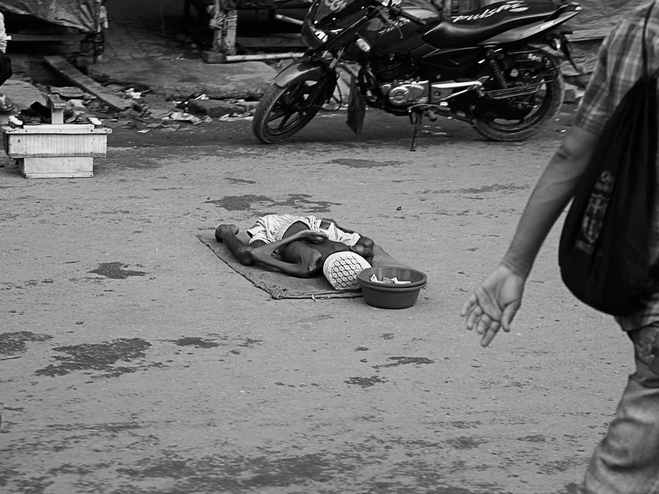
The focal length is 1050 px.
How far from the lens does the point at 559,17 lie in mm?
8352

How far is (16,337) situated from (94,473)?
1.34 m

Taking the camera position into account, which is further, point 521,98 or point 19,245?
point 521,98

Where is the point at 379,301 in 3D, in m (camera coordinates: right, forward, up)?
(0.23, 4.90, -0.25)

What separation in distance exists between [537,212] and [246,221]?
4.33m

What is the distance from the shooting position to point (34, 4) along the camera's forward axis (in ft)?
35.5

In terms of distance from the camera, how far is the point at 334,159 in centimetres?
820

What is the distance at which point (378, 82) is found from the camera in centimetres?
837

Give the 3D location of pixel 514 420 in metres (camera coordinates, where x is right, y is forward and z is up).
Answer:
(0.66, 3.73, -0.62)

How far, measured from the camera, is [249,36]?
41.6ft

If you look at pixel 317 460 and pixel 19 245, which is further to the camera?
pixel 19 245

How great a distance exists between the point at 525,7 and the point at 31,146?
3973mm

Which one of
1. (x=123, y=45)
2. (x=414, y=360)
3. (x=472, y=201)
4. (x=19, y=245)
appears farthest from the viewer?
(x=123, y=45)

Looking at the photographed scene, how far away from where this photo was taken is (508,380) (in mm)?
4087

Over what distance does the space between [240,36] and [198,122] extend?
3227 millimetres

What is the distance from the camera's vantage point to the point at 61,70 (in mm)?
11145

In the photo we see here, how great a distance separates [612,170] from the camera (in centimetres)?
203

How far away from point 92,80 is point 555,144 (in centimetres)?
492

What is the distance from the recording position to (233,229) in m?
5.77

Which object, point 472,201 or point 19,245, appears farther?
point 472,201

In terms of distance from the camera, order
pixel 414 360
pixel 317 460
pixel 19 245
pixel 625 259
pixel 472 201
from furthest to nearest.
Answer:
pixel 472 201 > pixel 19 245 > pixel 414 360 > pixel 317 460 > pixel 625 259

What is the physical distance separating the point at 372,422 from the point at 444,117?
21.8 ft

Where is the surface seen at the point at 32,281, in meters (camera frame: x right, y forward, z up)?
(-1.46, 5.17, -0.17)
